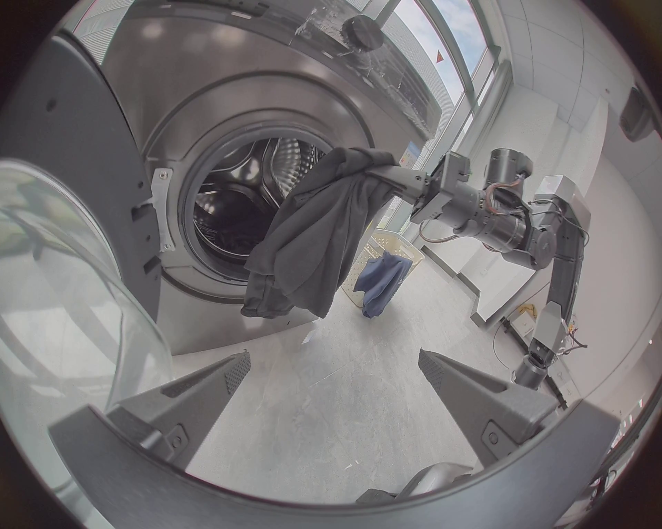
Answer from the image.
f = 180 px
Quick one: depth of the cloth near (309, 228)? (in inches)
Somewhere near 8.0 inches.
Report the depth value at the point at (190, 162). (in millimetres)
Roughly 169 millimetres from the viewpoint.
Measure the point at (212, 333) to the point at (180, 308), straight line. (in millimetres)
Somewhere around 137 millimetres.
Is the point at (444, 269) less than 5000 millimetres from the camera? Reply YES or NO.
YES
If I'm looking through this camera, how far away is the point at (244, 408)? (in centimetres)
About 34.4 centimetres from the camera.
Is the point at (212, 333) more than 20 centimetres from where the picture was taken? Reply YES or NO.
YES
